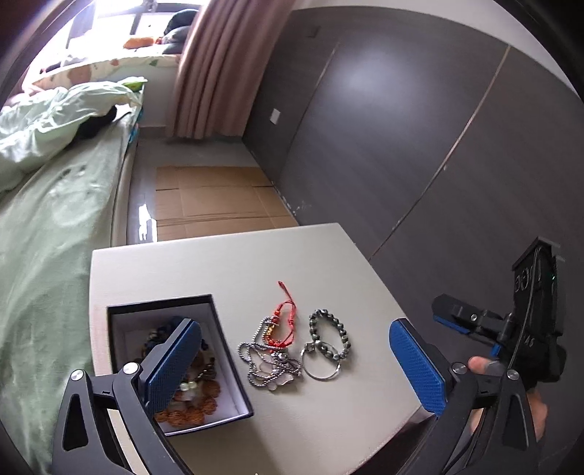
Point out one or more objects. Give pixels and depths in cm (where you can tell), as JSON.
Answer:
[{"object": "green cover", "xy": [47, 227]}, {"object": "black box", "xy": [231, 370], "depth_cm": 16.0}, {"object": "grey bead bracelet", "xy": [330, 334]}, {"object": "dark wall", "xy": [420, 128], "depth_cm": 54.2}, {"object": "metal ring", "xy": [321, 364]}, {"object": "white table", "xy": [226, 263], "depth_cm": 28.9}]

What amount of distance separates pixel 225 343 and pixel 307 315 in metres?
0.14

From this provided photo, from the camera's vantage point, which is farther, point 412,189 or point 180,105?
point 180,105

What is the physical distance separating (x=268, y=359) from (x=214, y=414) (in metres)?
0.09

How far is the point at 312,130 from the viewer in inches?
37.16

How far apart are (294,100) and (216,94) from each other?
0.55 meters

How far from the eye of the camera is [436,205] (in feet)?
1.83

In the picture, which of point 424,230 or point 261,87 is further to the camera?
point 261,87

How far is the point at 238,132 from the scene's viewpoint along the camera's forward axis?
147.9 centimetres

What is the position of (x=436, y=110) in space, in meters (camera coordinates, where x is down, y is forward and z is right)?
(-0.435, 0.476, 0.435)

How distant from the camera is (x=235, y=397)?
0.556 ft

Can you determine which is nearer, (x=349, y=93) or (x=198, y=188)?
(x=349, y=93)

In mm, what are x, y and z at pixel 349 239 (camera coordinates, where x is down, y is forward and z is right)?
(-29, 423, 107)

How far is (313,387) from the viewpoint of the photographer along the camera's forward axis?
22.0 centimetres

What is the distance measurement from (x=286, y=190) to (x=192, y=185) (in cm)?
51.1

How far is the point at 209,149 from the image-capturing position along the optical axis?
1.36m

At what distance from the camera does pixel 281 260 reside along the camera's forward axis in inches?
12.97

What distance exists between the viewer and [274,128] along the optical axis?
3.944 feet
